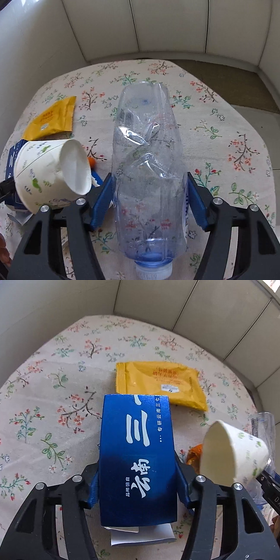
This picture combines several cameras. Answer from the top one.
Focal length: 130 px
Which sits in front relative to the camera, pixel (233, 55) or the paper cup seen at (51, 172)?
The paper cup seen at (51, 172)

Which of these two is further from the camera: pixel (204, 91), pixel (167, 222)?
Pixel (204, 91)

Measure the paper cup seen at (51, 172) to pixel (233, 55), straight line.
95 centimeters

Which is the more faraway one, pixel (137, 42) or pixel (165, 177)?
Pixel (137, 42)

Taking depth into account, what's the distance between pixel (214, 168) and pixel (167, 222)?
8 centimeters

